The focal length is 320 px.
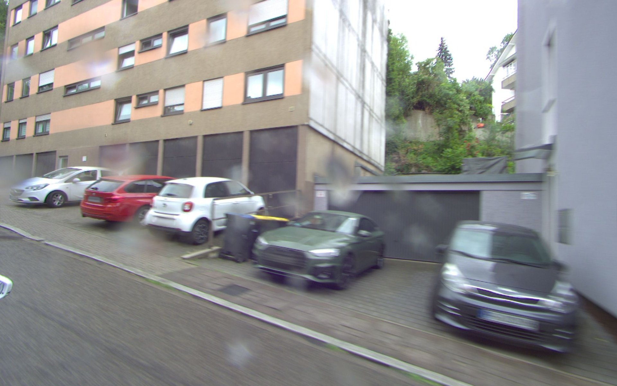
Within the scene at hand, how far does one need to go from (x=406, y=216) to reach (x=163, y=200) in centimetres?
727

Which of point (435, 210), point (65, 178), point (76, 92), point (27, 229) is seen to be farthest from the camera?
point (76, 92)

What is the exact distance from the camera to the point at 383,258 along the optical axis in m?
8.68

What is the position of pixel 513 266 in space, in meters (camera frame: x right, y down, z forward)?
(2.75, 0.85, 4.28)

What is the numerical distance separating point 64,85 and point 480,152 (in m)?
27.6

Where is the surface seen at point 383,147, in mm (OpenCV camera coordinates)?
(4707, -3374, 20385)

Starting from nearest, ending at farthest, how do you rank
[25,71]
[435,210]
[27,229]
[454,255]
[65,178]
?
[454,255], [27,229], [435,210], [65,178], [25,71]

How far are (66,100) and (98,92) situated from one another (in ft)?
10.2

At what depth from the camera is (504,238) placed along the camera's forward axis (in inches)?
206

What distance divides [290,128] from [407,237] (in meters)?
5.53

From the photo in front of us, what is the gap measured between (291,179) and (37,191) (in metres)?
8.72

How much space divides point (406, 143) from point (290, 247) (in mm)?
23078

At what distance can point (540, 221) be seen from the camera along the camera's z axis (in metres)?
8.67

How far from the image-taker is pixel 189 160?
1388 cm

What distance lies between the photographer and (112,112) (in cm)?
1654

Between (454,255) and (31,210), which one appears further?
(31,210)

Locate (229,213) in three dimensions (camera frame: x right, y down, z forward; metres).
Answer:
(-1.87, 0.27, 7.41)

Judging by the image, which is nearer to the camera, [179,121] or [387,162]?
[179,121]

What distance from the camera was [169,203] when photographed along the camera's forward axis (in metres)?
7.68

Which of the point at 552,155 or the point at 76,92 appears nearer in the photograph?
the point at 552,155

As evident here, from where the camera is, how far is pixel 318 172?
12098 mm

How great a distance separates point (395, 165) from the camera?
917 inches

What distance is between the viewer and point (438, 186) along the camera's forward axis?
32.3 ft
